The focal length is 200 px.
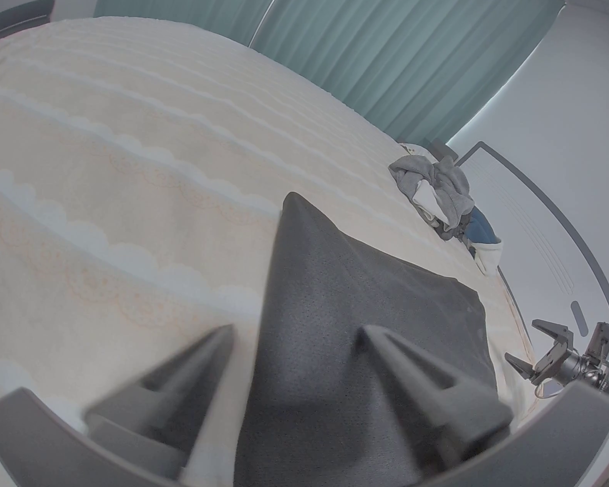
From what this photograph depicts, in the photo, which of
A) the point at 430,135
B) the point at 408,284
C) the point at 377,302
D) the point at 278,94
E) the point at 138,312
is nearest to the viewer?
the point at 138,312

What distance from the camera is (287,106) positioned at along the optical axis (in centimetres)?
33.6

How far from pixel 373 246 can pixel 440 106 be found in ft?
5.774

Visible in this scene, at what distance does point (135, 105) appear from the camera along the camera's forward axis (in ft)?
0.408

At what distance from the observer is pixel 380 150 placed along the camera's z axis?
57.9cm

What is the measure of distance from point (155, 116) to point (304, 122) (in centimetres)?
25.9

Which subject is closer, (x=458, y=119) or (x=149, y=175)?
(x=149, y=175)

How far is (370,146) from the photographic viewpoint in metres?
0.522

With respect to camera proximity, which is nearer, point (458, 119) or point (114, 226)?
point (114, 226)

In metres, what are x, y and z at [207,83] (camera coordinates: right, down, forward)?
(-0.143, -0.236, 0.222)

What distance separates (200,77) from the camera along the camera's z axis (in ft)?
0.735

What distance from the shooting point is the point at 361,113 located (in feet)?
4.285

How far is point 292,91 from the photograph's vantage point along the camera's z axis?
1.479 feet

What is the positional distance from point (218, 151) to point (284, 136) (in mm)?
119

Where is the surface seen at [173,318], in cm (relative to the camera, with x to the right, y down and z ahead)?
(-5.8, 3.4, 7.6)

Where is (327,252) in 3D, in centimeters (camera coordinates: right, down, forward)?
(1.6, 0.6, 14.0)

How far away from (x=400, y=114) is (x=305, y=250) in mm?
1703

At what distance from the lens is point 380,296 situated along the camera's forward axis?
0.493ft

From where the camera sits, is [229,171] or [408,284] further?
[408,284]

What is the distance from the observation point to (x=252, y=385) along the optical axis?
0.082 m

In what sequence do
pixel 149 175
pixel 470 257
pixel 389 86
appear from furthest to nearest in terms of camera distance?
pixel 389 86, pixel 470 257, pixel 149 175

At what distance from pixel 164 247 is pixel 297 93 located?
57.3 cm

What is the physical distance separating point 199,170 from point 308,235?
94 mm
